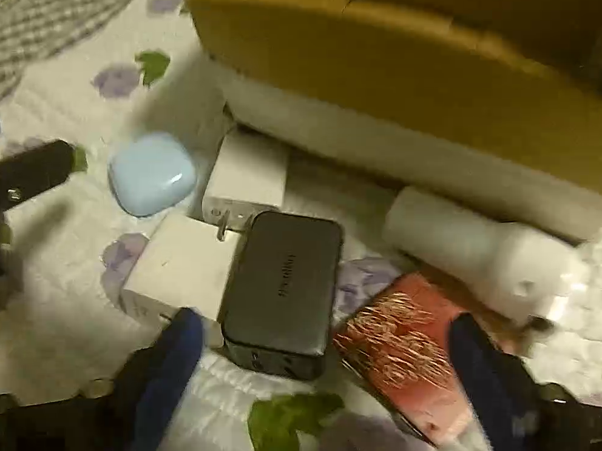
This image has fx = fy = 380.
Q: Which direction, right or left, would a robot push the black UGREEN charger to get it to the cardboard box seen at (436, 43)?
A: right
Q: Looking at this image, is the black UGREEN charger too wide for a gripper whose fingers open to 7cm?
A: Nope.
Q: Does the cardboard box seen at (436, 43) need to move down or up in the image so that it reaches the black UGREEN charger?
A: down
